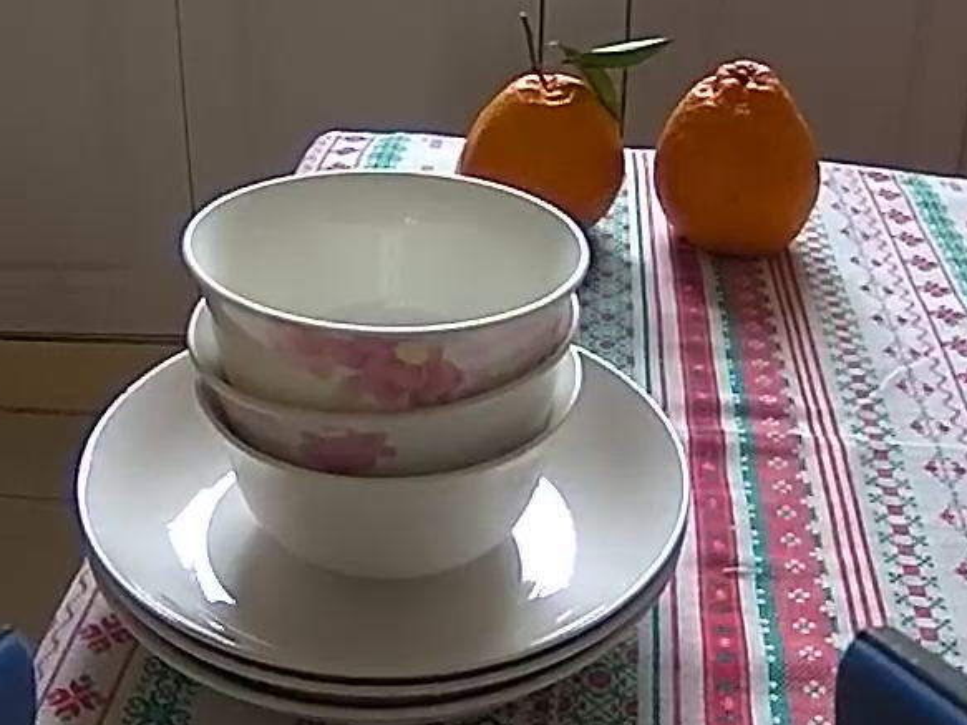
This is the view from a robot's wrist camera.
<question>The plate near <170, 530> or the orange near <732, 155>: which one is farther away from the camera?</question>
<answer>The orange.</answer>
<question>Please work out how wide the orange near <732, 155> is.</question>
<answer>0.078 metres.</answer>
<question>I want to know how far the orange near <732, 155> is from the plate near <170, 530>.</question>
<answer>0.328 metres.</answer>
